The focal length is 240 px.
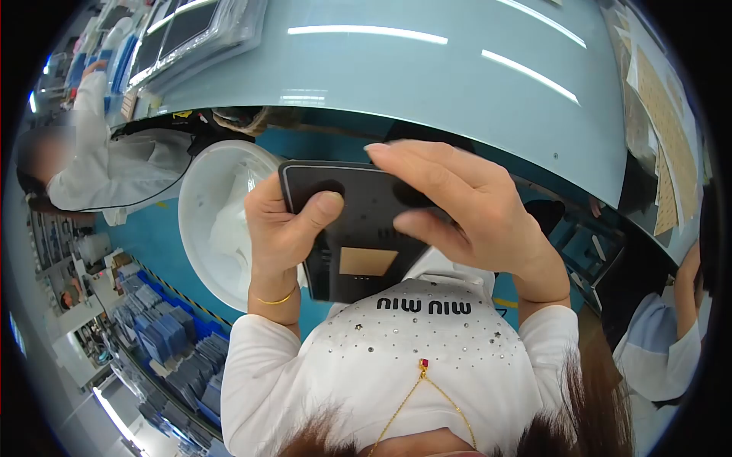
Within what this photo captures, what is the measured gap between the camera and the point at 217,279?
2.303ft

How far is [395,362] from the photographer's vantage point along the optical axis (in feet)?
0.618

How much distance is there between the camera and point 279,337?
0.273 metres

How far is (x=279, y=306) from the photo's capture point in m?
0.285

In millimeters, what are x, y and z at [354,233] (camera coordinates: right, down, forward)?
(-9, -6, 312)

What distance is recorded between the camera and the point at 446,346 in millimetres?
201

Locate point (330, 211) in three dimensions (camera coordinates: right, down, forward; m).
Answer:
(-0.020, -0.017, 0.155)

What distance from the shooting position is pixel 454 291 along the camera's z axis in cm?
25.4

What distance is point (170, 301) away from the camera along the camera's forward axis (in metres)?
1.630

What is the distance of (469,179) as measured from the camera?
4.89 inches

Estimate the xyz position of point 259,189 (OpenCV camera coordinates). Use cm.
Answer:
(-7.2, -3.4, 15.2)

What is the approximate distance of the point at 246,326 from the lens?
26.1 centimetres
